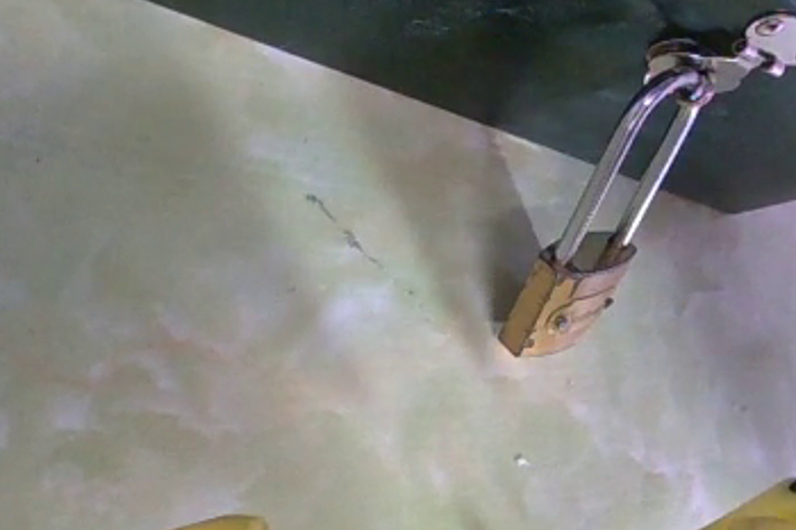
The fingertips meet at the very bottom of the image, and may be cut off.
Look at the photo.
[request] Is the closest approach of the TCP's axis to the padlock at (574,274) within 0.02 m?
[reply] No.
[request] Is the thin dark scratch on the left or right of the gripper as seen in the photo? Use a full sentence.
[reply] Relative to the end effector, the thin dark scratch falls on the left.
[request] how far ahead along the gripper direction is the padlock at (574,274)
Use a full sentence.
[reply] The along-axis distance from the fingertips to the padlock at (574,274) works out to 0.097 m.
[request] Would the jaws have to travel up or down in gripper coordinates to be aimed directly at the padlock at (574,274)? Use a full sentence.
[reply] In gripper coordinates, the vertical direction toward the padlock at (574,274) is down.
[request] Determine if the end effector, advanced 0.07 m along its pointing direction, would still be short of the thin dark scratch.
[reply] Yes.
